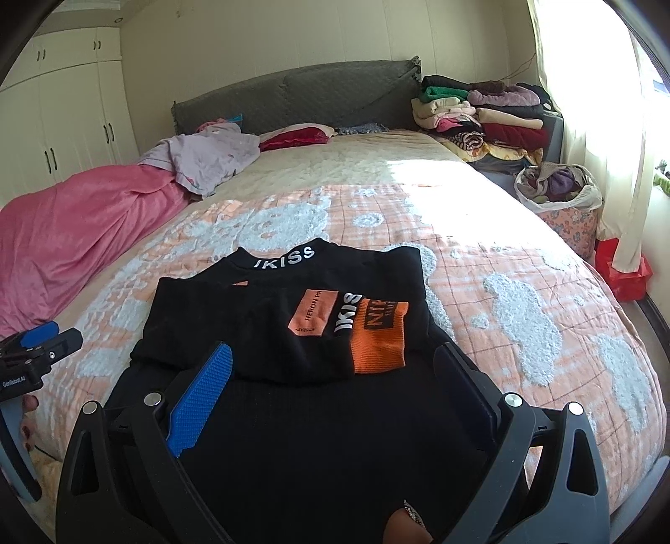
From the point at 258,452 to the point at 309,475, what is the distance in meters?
0.046

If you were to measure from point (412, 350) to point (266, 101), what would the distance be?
84.31 inches

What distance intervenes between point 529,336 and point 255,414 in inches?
11.44

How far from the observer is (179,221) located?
2.138 feet

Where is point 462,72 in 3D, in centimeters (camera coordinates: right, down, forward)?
(114.9, -179.7, 152.8)

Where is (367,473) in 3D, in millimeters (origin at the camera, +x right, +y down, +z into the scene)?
(25, 149, 149)

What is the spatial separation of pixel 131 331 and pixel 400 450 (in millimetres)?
395

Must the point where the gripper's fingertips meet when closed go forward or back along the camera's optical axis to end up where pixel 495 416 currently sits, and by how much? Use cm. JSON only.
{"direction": "back", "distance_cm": 7.1}

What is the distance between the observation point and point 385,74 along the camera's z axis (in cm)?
150.8

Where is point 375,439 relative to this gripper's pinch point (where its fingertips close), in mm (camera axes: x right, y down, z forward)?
(32, 92, 40)

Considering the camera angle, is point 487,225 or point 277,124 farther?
point 277,124

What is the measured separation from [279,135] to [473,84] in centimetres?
141.0

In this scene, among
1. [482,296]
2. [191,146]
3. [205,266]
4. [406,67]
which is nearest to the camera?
[482,296]

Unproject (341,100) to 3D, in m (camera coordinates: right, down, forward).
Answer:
(0.062, -1.334, 1.642)

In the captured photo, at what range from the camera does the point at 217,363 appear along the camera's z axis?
3.90 inches

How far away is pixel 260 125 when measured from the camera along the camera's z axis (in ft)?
5.794

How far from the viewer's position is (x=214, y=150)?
1010mm

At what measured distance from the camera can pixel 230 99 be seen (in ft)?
5.451

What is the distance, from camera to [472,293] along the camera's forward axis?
29.3 centimetres

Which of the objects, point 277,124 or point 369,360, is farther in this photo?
point 277,124

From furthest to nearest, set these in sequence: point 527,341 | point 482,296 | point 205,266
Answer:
1. point 205,266
2. point 482,296
3. point 527,341

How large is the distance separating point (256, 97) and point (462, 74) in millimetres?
1804

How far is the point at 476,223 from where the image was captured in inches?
17.25

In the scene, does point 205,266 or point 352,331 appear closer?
point 352,331

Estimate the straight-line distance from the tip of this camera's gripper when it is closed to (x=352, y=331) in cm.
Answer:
12.3

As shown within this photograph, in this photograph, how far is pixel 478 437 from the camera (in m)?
0.062

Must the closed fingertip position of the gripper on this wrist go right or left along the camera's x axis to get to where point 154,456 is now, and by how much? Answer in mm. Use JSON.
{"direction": "left", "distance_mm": 46}
